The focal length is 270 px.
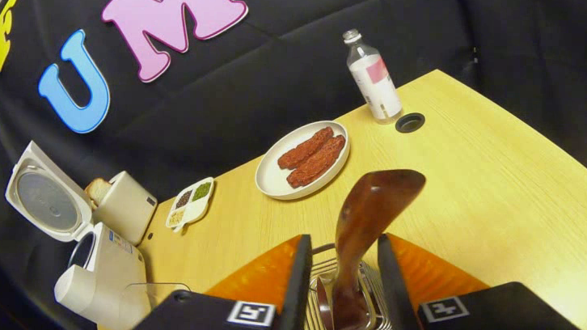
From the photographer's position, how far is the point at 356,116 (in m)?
0.524

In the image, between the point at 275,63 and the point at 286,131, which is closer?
the point at 275,63

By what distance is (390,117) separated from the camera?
1.410 ft

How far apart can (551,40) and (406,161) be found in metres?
0.520

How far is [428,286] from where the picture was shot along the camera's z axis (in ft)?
0.268

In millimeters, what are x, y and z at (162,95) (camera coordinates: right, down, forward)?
(-372, -195, 630)

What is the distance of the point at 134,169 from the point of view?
77.7 cm

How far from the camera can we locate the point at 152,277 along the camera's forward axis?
1.568 ft

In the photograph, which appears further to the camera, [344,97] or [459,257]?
[344,97]

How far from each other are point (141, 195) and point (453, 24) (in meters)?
1.101

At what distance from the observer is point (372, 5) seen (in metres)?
0.507

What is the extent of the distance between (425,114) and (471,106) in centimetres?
8.5

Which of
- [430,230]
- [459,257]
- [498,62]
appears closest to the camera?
[459,257]

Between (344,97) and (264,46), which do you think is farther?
(344,97)

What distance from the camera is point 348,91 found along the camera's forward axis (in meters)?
0.654

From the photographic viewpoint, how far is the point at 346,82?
637 millimetres

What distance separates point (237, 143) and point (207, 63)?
0.266 m

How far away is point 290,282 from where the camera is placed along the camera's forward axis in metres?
0.098

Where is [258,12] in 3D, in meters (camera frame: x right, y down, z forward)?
(-0.100, -0.399, 0.513)

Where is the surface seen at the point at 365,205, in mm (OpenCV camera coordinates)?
(27, 18, 97)

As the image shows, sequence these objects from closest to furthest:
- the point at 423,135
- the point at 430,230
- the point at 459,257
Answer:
the point at 459,257 → the point at 430,230 → the point at 423,135

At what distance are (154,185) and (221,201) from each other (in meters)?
0.421

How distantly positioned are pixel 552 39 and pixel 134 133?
1.177m
